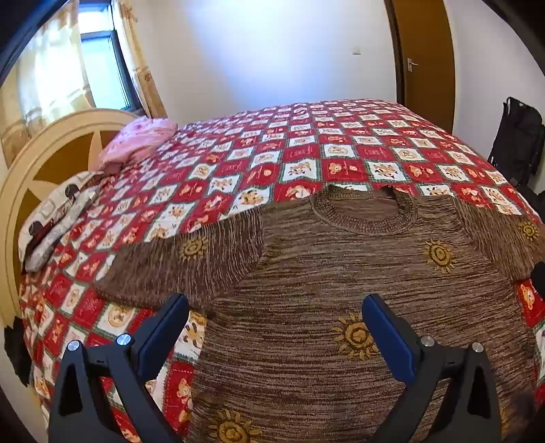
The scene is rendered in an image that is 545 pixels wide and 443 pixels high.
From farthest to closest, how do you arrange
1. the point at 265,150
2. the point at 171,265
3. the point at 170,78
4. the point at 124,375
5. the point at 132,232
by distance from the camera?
the point at 170,78 → the point at 265,150 → the point at 132,232 → the point at 171,265 → the point at 124,375

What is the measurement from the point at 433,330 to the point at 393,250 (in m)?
0.114

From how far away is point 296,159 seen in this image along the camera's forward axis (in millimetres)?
459

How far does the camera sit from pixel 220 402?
0.140 meters

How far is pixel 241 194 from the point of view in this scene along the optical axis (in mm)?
396

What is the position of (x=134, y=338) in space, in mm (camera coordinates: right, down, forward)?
(-56, 42, 62)

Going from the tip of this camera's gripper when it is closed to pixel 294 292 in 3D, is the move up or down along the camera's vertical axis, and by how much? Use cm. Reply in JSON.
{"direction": "down", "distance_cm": 2.7}

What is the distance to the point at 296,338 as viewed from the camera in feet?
0.583

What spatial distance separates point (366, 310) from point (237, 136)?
76.6cm

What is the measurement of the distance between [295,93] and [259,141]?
1498mm

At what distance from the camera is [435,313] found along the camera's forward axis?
0.158m

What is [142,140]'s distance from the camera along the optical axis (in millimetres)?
906

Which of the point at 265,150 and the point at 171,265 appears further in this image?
the point at 265,150

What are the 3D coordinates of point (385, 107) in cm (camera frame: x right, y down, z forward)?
(52.8, -60.5, 76.5)

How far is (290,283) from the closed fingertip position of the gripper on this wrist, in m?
0.101

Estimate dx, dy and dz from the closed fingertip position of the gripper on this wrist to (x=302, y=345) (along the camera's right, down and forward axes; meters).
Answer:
(0.026, 0.067, 0.042)

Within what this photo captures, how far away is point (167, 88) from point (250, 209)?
205.4 centimetres

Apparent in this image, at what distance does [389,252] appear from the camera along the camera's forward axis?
23.2cm

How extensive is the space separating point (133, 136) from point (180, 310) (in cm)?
125.6

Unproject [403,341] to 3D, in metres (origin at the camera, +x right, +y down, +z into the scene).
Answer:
(0.048, 0.040, 0.060)

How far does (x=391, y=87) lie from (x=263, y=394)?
7.992 ft

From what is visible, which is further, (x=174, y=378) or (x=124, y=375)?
(x=174, y=378)

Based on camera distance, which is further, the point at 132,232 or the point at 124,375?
the point at 132,232

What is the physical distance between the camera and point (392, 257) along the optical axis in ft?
0.739

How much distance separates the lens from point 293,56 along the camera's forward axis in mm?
1400

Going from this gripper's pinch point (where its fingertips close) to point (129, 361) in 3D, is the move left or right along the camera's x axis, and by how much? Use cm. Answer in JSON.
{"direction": "left", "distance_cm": 5.1}

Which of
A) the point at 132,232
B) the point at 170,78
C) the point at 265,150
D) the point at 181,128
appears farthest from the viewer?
the point at 170,78
